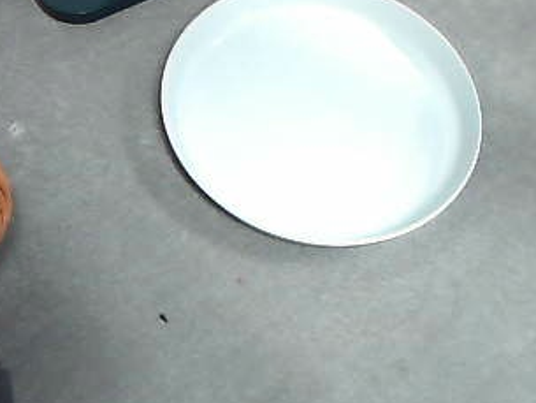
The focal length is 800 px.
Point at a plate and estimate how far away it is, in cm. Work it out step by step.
Pixel: (322, 109)
Edges: (162, 112), (480, 112)
Apparent size = 480 - 162 = 318 px
Real size ≈ 18.6 cm
Distance = focal length × real size / apparent size = 800 × 18.6 / 318 = 46.8 cm
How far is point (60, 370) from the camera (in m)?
0.379
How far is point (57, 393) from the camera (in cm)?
37.4
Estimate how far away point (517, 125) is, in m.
0.494
